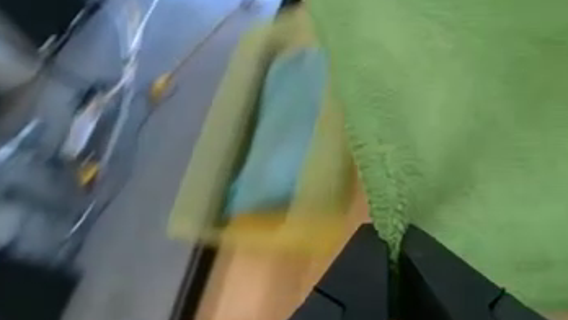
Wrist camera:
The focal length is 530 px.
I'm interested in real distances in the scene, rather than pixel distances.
The straight-line distance between the spot at pixel (199, 250) and the spot at pixel (341, 168) is 0.21 metres.
The spot at pixel (102, 38) appears at a camera distance of 4.35 metres.
Between the spot at pixel (97, 146) and the spot at pixel (199, 250), the one more in the foreground is the spot at pixel (199, 250).
From the viewpoint of this photo, the spot at pixel (180, 43) is 3.37 metres away.
The range from the camera to the spot at pixel (85, 22) is 4.83 metres.
When the spot at pixel (341, 168) and the spot at pixel (457, 276) are compared by camera distance, the farther is the spot at pixel (341, 168).
